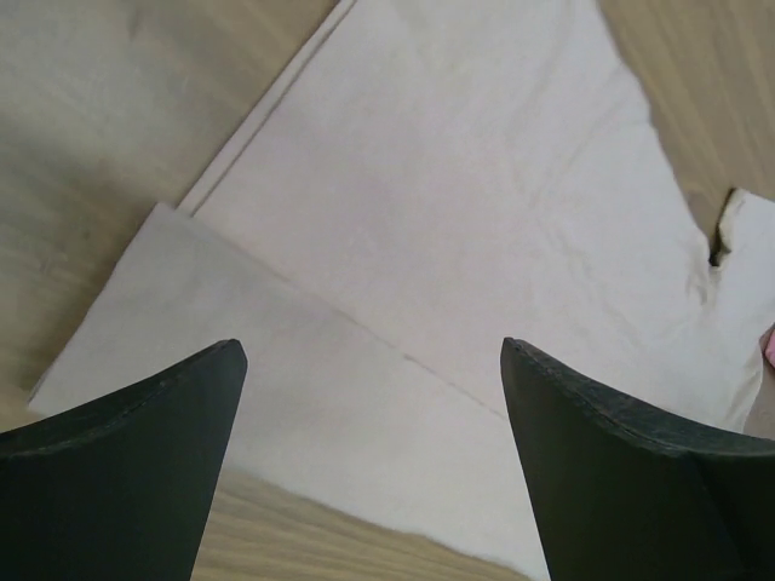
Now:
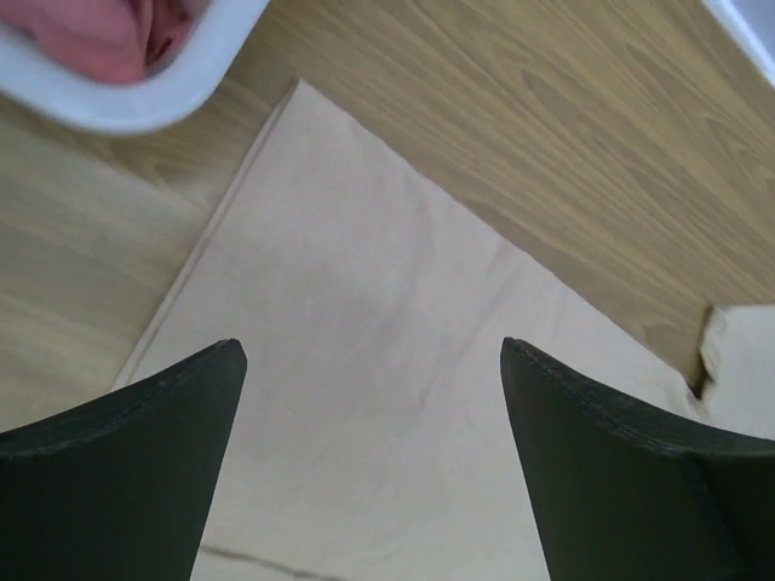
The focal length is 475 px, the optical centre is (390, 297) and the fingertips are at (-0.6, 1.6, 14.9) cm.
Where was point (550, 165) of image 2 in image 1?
out of view
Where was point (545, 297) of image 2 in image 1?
[635, 133]
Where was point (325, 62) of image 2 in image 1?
out of view
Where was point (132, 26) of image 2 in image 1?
out of view
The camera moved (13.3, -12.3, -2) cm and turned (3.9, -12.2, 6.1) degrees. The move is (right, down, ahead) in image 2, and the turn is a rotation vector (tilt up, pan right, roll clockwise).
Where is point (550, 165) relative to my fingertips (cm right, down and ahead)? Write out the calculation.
Match in image 1: out of view, so can't triangulate
Estimated depth ≈ 32.8 cm
Right of the camera = (x - centre x) * depth / focal length = (550 - 390) * 32.8 / 475 = 11.0 cm
Down from the camera = (y - centre y) * depth / focal length = (165 - 297) * 32.8 / 475 = -9.1 cm
From the fingertips = (right, down, depth) - fingertips = (11.0, -9.1, 32.8) - (-0.6, 1.6, 14.9) = (11.6, -10.7, 17.9) cm
If I closed now, would that point be between the fingertips? no
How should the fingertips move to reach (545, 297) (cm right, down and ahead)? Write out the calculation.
Match in image 1: (635, 133)
Lens distortion: small
With the camera's turn undone = (635, 133) rotated by (-3.9, 12.2, -6.1) degrees = (752, 114)
Parallax in x = 752 - 545 = 207 px
Pixels from centre = 752 - 390 = 362 px
Depth = (focal length * move right - pixels from centre * move ahead) / parallax = (475 * 13.3 - 362 * (-2)) / 207 = (6317.5 - (-724)) / 207 = 7041.5 / 207 = 34.0 cm
Right of the camera = (x - centre x) * depth / focal length = (545 - 390) * 34.0 / 475 = 11.1 cm
Down from the camera = (y - centre y) * depth / focal length = (297 - 297) * 34.0 / 475 = 0.0 cm
From the fingertips = (right, down, depth) - fingertips = (11.1, 0.0, 34.0) - (-0.6, 1.6, 14.9) = (11.7, -1.6, 19.1) cm
If I closed now, would that point be between the fingertips? no
